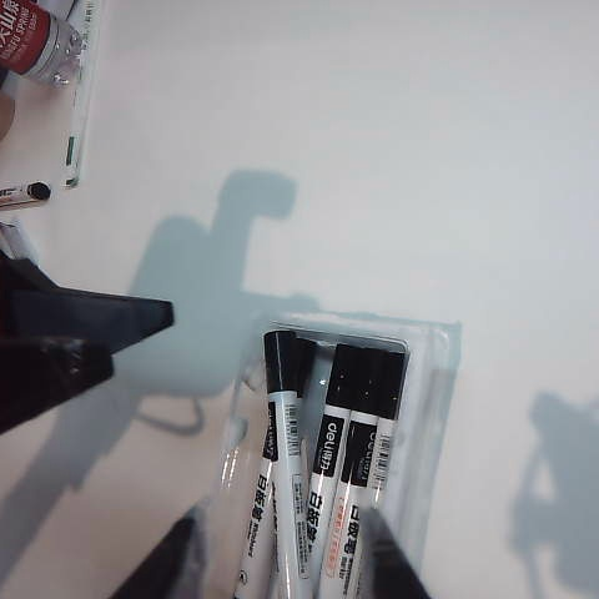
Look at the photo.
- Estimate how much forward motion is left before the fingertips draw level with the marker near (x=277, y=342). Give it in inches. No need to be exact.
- approx. 7 inches
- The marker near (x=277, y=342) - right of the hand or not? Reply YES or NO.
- NO
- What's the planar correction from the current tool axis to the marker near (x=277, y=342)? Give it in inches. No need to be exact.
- left 1 inch, down 3 inches
